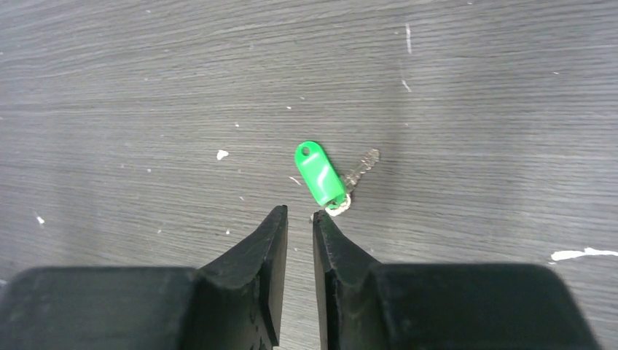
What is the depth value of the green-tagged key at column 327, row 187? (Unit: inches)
8.1 in

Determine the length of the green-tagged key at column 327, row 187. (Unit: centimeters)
4.8 cm

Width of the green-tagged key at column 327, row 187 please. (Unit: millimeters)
20 mm

